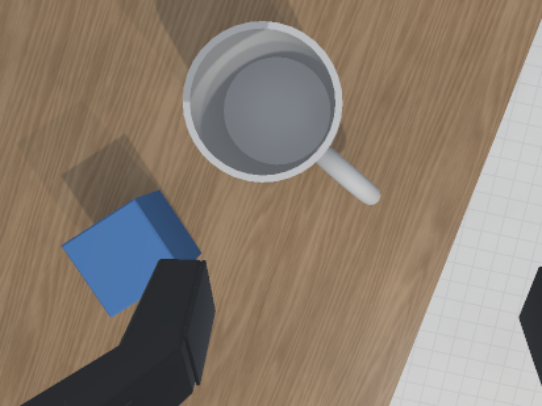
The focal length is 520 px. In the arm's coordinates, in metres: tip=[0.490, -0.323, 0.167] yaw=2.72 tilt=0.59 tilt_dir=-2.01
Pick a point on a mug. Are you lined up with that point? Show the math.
Mug: pixel (269, 107)
Going straight down, the gripper lands at: (336, 192)
Offset right in the picture ≈ -0.039 m
Offset up in the picture ≈ 0.048 m
Picture right, in the arm's axes = (cos(yaw), sin(yaw)) = (cos(2.72), sin(2.72)) = (-0.912, 0.409)
Picture up, in the arm's axes = (-sin(yaw), cos(yaw)) = (-0.409, -0.912)
Move = offset right * picture right + offset up * picture up = -0.039 * (-0.912, 0.409) + 0.048 * (-0.409, -0.912) = (0.016, -0.060) m
New position = tip + move = (0.490, -0.323) + (0.016, -0.060) = (0.506, -0.383) m
Distance to move = sqrt(0.016^2 + (-0.060)^2) = 0.062 m
Lined up (within 0.02 m)? 0.062 >= 0.02, so no
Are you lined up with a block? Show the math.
Block: pixel (129, 250)
Going straight down, the gripper lands at: (336, 192)
Offset right in the picture ≈ -0.105 m
Offset up in the picture ≈ -0.026 m
Picture right, in the arm's axes = (cos(yaw), sin(yaw)) = (cos(2.72), sin(2.72)) = (-0.912, 0.409)
Picture up, in the arm's axes = (-sin(yaw), cos(yaw)) = (-0.409, -0.912)
Move = offset right * picture right + offset up * picture up = -0.105 * (-0.912, 0.409) + (-0.026) * (-0.409, -0.912) = (0.106, -0.019) m
New position = tip + move = (0.490, -0.323) + (0.106, -0.019) = (0.596, -0.342) m
Distance to move = sqrt(0.106^2 + (-0.019)^2) = 0.108 m
Lined up (within 0.02 m)? 0.108 >= 0.02, so no
